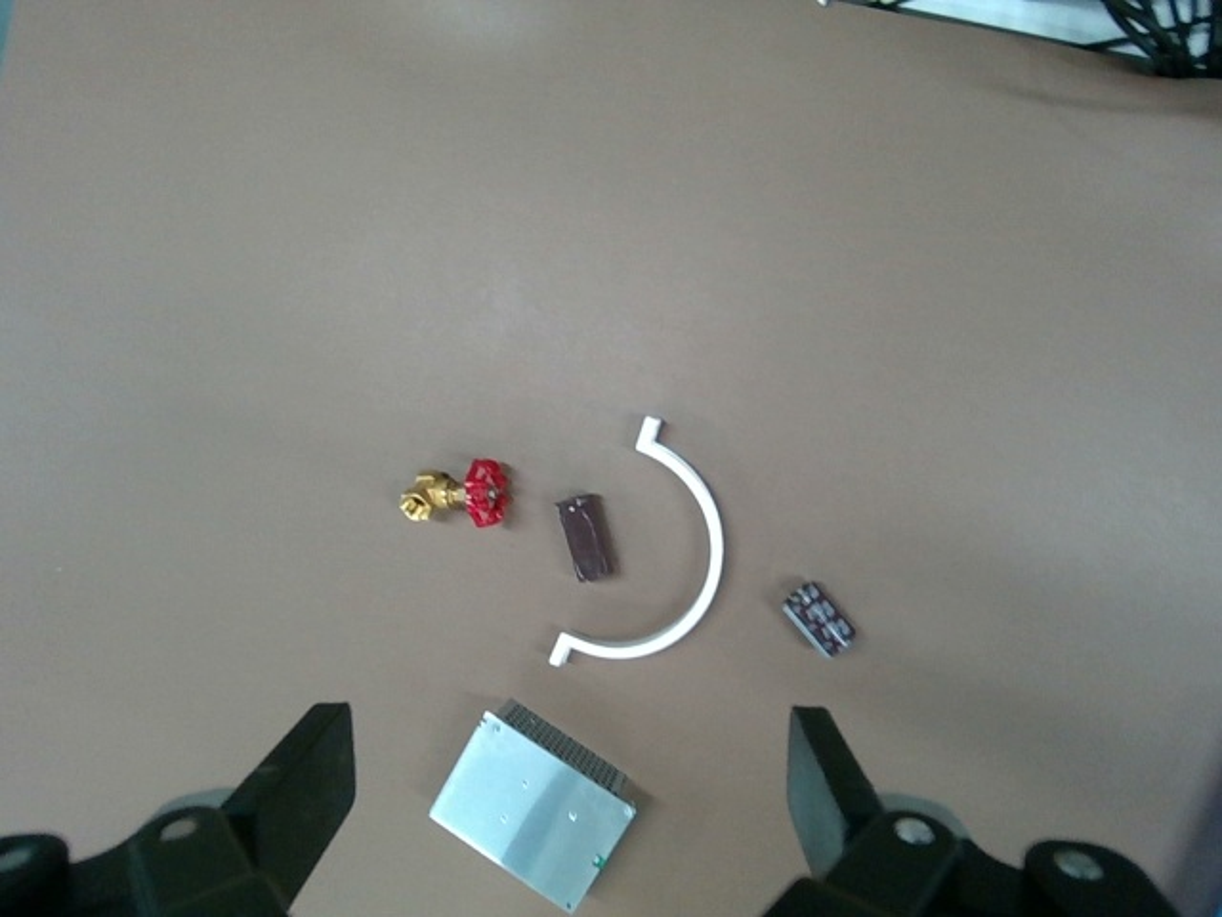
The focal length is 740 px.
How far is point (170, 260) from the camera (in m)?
0.62
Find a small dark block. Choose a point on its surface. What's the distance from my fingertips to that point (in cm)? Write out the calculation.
Where the fingertips would meet: at (570, 746), depth ≈ 16.4 cm
Small dark block: at (820, 619), depth ≈ 51.1 cm
Forward = object depth − fingertip depth = 51.1 − 16.4 = 34.7 cm
Right of the fingertips ≈ 15.1 cm
Down from the fingertips ≈ 4.4 cm
Straight-line distance = √(forward² + right² + down²) = √(34.7² + 15.1² + 4.4²) = 38.1 cm
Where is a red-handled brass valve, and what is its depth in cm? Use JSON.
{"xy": [463, 497], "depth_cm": 55.6}
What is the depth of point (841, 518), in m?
0.53
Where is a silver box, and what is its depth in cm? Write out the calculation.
Position in the image: (533, 807)
Opposite edges: (458, 759), (605, 861)
Span in pixels = √((605 − 458)² + (861 − 759)²) = 179 px
Real span ≈ 13.1 cm
Distance = focal length × real span / span in pixels = 740 × 13.1 / 179 = 54.2 cm
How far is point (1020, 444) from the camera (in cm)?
50.9
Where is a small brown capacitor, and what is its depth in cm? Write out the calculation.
Position in the image: (589, 537)
Opposite edges: (576, 495), (598, 580)
Span in pixels = √((598 − 576)² + (580 − 495)²) = 88 px
Real span ≈ 6.4 cm
Distance = focal length × real span / span in pixels = 740 × 6.4 / 88 = 53.8 cm
